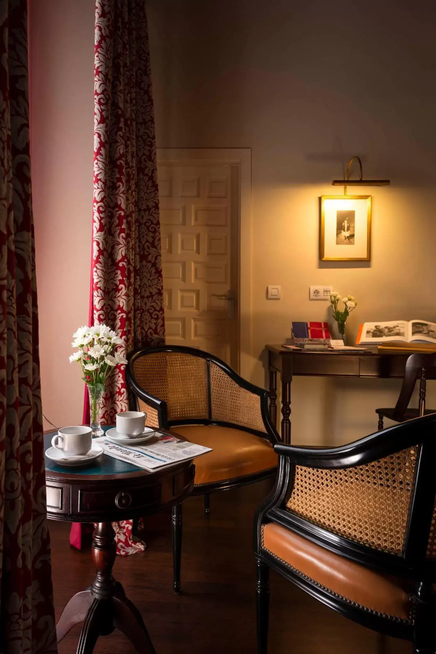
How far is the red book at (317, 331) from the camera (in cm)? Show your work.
Opposite edges: (308, 330), (329, 330)
True span ≈ 15.4 cm
Span in pixels = 329 − 308 = 21 px
Focal length ≈ 490 px
Depth = focal length × true span / span in pixels = 490 × 15.4 / 21 = 359.3 cm
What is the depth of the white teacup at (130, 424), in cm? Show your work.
Opposite edges: (116, 424), (145, 424)
True span ≈ 10.5 cm
Span in pixels = 145 − 116 = 29 px
Depth = focal length × true span / span in pixels = 490 × 10.5 / 29 = 177.4 cm
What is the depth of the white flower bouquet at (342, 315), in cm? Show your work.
Opposite edges: (354, 299), (340, 338)
True span ≈ 31.4 cm
Span in pixels = √((354 − 340)² + (338 − 299)²) = 41 px
Depth = focal length × true span / span in pixels = 490 × 31.4 / 41 = 375.3 cm
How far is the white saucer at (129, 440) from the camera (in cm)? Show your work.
Opposite edges: (105, 435), (155, 435)
True span ≈ 18.2 cm
Span in pixels = 155 − 105 = 50 px
Depth = focal length × true span / span in pixels = 490 × 18.2 / 50 = 178.4 cm
